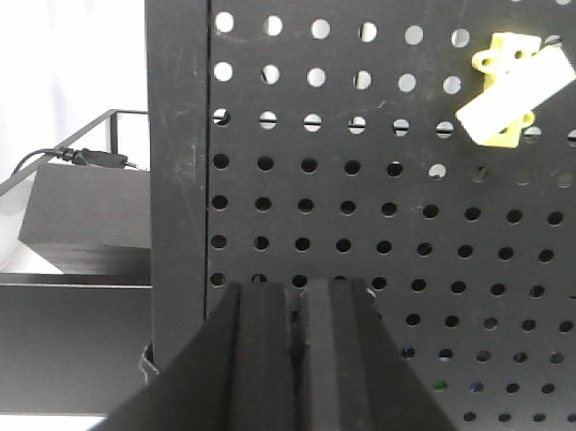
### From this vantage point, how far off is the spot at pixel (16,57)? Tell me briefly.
86.6 cm.

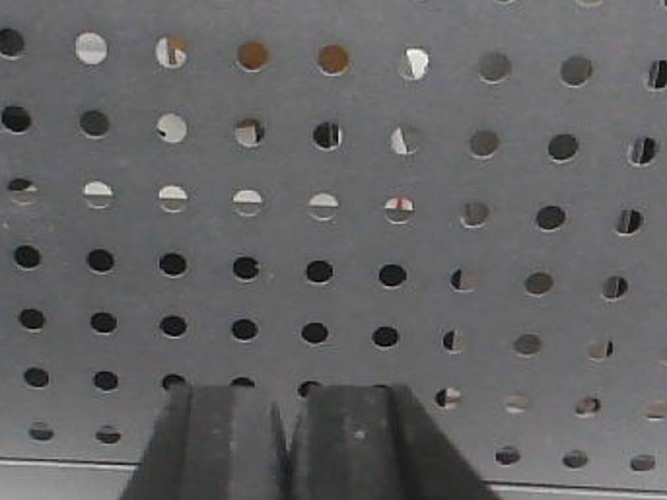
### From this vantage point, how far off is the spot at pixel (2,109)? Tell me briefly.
19.1 cm.

